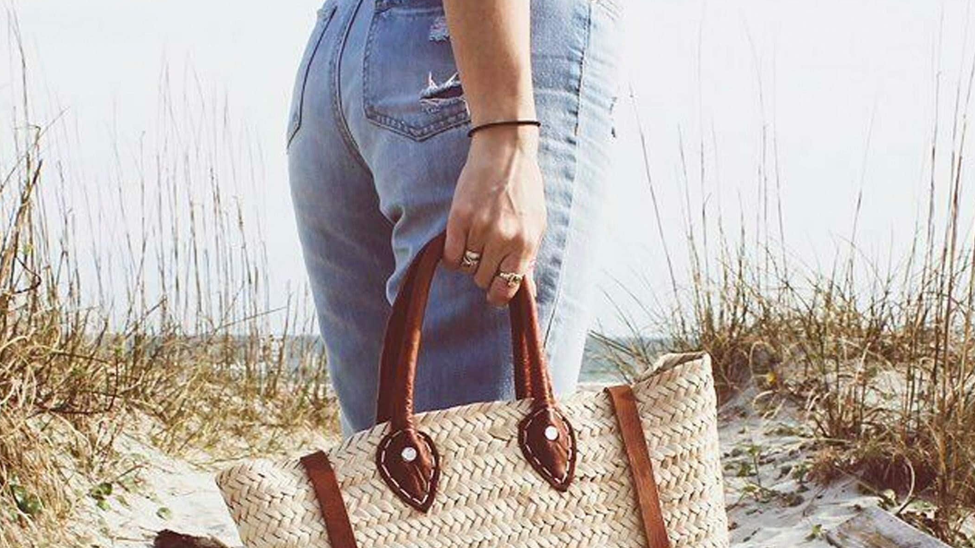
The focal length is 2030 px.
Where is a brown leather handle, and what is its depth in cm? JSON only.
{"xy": [401, 382], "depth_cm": 149.4}
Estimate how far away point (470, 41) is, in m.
1.434
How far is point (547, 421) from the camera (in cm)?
152.0
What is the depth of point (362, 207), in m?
1.641
